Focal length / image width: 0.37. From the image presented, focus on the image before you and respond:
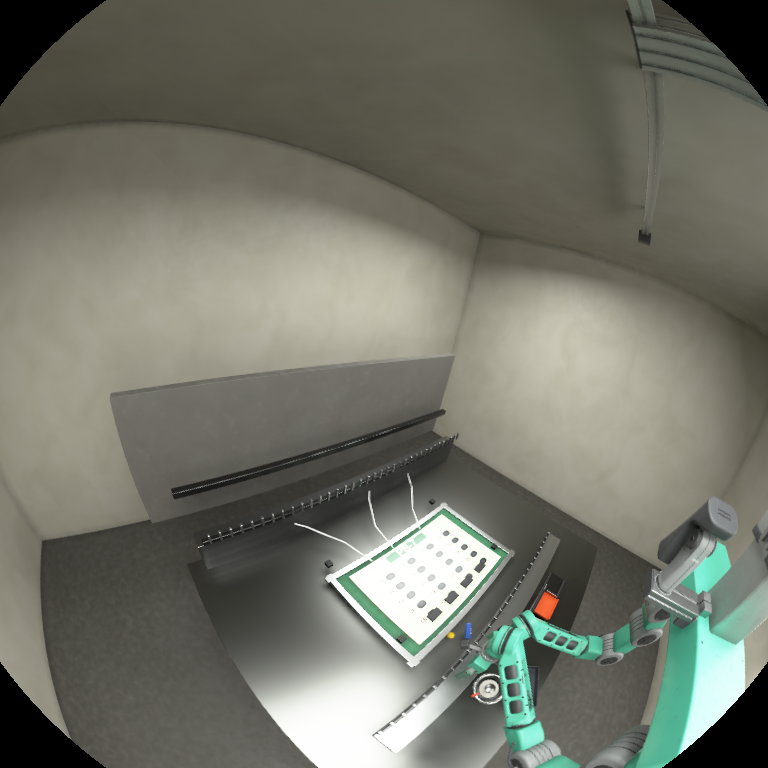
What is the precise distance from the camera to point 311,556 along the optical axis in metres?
1.001

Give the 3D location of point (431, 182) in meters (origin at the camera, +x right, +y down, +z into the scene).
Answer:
(0.330, -1.402, 1.628)

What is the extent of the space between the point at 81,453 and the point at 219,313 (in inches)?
51.15

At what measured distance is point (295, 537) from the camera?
107.1cm

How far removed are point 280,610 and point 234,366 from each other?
1.403 metres

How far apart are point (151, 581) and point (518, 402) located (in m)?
3.556

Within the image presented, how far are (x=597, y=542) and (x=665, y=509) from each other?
2.657 ft

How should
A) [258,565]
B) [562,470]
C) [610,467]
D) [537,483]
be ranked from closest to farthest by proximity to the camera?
[258,565] → [610,467] → [562,470] → [537,483]

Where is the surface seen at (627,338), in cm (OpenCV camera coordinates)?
(220.9, -41.3, 190.8)

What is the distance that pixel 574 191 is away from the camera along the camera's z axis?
3.369 ft

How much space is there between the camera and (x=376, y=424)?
160.9cm

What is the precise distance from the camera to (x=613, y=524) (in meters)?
2.053

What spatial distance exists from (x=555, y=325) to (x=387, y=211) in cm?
188.7

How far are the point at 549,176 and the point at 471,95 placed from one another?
67.2 cm

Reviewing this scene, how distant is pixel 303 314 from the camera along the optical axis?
1.842 metres

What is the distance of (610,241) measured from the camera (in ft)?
4.741

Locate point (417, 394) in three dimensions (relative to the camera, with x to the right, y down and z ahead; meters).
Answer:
(0.209, 0.066, 1.777)

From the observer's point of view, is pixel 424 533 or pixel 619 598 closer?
pixel 424 533

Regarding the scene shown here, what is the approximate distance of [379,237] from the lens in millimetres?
1983

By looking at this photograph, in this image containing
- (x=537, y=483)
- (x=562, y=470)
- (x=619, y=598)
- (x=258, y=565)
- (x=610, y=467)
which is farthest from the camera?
(x=537, y=483)

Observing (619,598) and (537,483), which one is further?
(537,483)

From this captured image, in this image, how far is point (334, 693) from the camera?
1.613ft

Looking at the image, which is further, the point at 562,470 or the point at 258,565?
the point at 562,470
